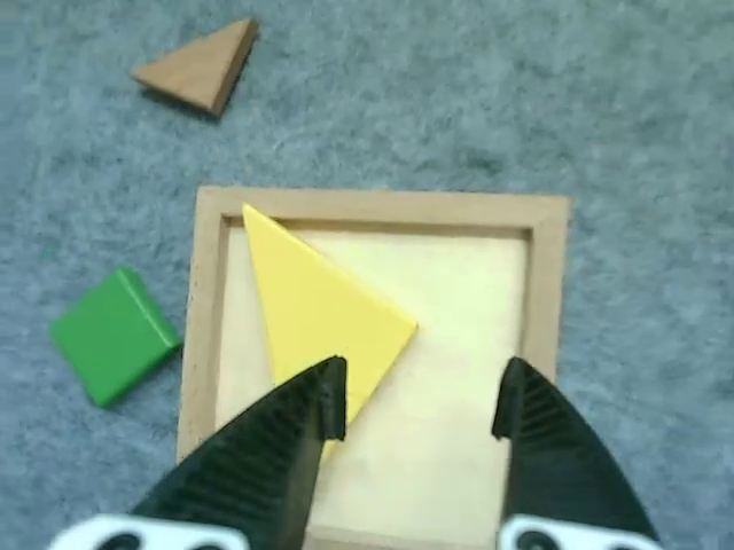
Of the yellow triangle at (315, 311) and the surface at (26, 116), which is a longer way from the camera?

The farther one is the surface at (26, 116).

